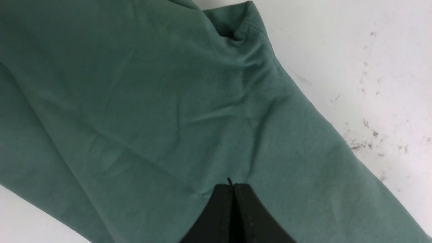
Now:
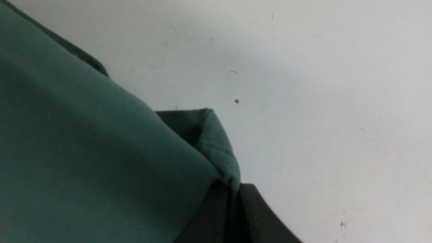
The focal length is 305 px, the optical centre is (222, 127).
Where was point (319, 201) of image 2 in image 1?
[354, 18]
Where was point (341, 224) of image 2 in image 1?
[371, 35]
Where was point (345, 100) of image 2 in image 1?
out of view
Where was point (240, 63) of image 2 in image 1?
out of view
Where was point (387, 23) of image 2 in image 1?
out of view
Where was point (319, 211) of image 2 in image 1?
[353, 26]
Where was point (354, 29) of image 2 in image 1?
out of view
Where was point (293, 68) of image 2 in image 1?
out of view
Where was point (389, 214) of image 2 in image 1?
[415, 26]
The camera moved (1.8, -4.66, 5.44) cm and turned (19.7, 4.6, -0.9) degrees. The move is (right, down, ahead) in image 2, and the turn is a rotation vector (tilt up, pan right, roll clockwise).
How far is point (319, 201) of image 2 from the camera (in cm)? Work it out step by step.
Same point in image 1: (354, 18)
Lens distortion: small
With the camera's turn undone = (354, 18) rotated by (-19.7, -4.6, 0.9) degrees = (320, 130)
Shift in y = 130 − 201 = -71 px
Pixels from centre = 130 − 127 = 3 px
Depth = (focal length × move down − pixels from centre × move ahead) / shift = (305 × (-4.66) − 3 × 5.44) / (-71) = (-1421.3 − 16.32) / (-71) = -1437.62 / (-71) = 20.2 cm
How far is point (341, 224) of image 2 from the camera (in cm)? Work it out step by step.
Same point in image 1: (371, 35)
Lens distortion: small
With the camera's turn undone = (371, 35) rotated by (-19.7, -4.6, 0.9) degrees = (337, 146)
Shift in y = 146 − 224 = -78 px
Pixels from centre = 146 − 127 = 19 px
Depth = (focal length × move down − pixels from centre × move ahead) / shift = (305 × (-4.66) − 19 × 5.44) / (-78) = (-1421.3 − 103.36) / (-78) = -1524.66 / (-78) = 19.5 cm
